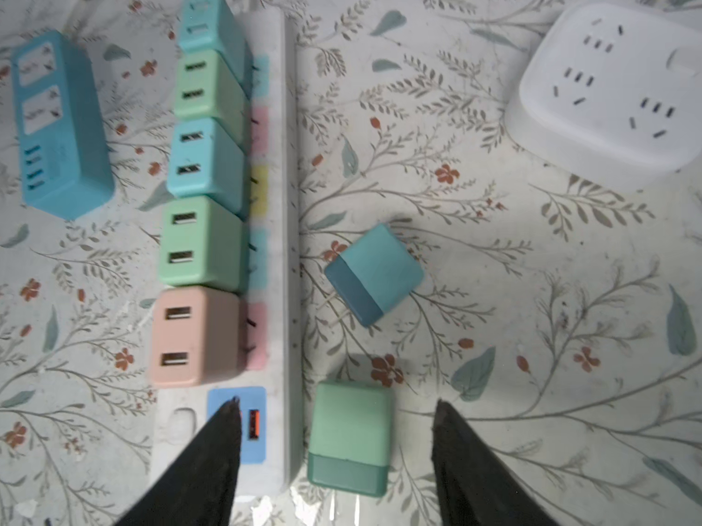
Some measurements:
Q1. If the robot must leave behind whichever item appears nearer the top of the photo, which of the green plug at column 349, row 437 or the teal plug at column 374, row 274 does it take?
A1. the green plug

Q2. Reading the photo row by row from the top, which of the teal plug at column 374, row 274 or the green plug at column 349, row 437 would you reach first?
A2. the teal plug

